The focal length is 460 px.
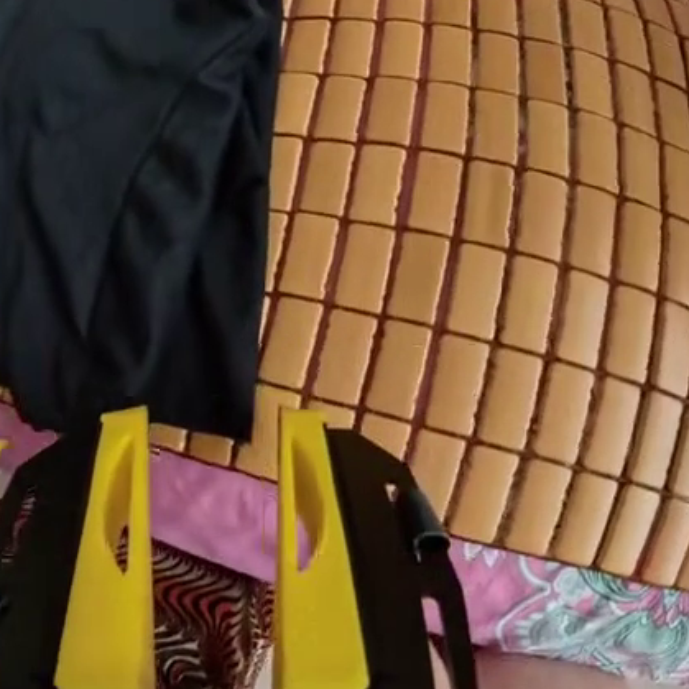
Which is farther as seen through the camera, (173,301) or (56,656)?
(173,301)

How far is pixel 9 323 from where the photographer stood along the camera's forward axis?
0.692 feet

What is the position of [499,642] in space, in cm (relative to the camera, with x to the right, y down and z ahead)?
(8.6, 14.1, 19.9)

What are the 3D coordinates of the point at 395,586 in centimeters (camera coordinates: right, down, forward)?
(1.0, 4.0, 7.2)

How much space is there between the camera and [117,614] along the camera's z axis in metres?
0.056

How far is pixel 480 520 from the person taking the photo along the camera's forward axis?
18.4cm

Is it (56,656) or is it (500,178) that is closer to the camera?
(56,656)

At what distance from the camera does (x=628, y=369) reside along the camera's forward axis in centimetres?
18.7

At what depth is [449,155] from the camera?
206 mm

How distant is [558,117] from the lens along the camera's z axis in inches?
7.96

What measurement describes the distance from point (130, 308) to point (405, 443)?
141 mm

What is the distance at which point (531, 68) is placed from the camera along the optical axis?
20.7 centimetres

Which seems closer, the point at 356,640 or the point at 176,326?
the point at 356,640

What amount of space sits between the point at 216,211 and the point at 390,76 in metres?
0.109

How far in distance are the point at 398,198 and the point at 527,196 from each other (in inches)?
2.25

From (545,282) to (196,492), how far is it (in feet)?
0.596

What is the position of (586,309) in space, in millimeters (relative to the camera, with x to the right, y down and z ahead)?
(104, -17, 191)

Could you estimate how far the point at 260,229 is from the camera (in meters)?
0.205

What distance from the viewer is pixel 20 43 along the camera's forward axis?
0.724 feet

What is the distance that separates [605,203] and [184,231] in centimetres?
19.4

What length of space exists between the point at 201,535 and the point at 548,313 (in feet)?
0.619
